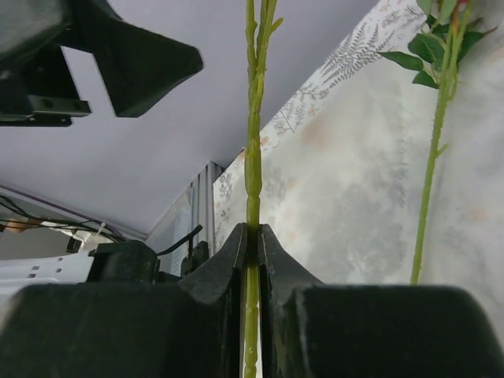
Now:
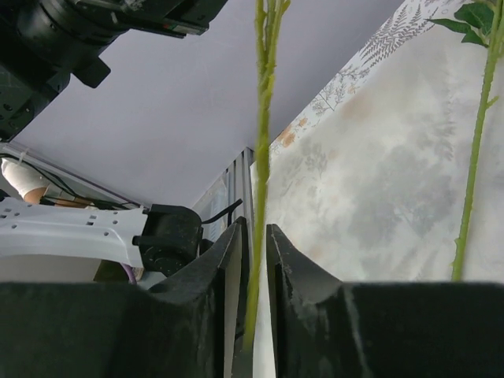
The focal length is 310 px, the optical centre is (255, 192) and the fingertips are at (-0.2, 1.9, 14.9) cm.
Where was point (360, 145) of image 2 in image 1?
[318, 176]
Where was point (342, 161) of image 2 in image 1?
[300, 192]
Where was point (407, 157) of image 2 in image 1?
[362, 197]
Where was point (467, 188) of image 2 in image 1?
[416, 244]
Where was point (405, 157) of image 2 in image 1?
[360, 197]
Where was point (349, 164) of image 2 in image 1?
[306, 197]
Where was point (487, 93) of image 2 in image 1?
[436, 140]
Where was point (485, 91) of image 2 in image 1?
[435, 138]
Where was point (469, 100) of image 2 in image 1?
[422, 141]
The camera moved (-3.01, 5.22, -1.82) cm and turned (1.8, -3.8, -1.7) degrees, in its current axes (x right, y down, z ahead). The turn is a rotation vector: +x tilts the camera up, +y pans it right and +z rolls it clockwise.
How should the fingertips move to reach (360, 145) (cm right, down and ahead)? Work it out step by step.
Match in image 1: (318, 176)
Lens distortion: small
With the camera's turn undone = (318, 176) rotated by (-1.8, 3.8, 1.7) degrees = (340, 188)
Disparity in y = 188 - 145 = 43 px
Pixels from centre = 188 - 192 = -4 px
Depth = (focal length * move down - pixels from centre * move ahead) / disparity = (310 * 5.22 - (-4) * (-1.82)) / 43 = (1618.2 - 7.28) / 43 = 1610.92 / 43 = 37.5 cm
Right of the camera = (x - centre x) * depth / focal length = (360 - 255) * 37.5 / 310 = 12.7 cm
Down from the camera = (y - centre y) * depth / focal length = (145 - 192) * 37.5 / 310 = -5.7 cm
Offset = (right, down, depth) - fingertips = (12.7, -5.7, 37.5) - (-0.2, 1.9, 14.9) = (12.9, -7.6, 22.6) cm
If I closed now, would that point be between the fingertips? no
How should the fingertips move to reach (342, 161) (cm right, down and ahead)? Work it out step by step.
Match in image 1: (300, 192)
Lens distortion: small
With the camera's turn undone = (300, 192) rotated by (-1.8, 3.8, 1.7) degrees = (321, 203)
Disparity in y = 203 - 161 = 42 px
Pixels from centre = 203 - 192 = 11 px
Depth = (focal length * move down - pixels from centre * move ahead) / disparity = (310 * 5.22 - 11 * (-1.82)) / 42 = (1618.2 - (-20.02)) / 42 = 1638.22 / 42 = 39.0 cm
Right of the camera ~ 11.1 cm
Down from the camera ~ -3.9 cm
Offset = (right, down, depth) - fingertips = (11.1, -3.9, 39.0) - (-0.2, 1.9, 14.9) = (11.3, -5.8, 24.1) cm
If I closed now, would that point be between the fingertips? no
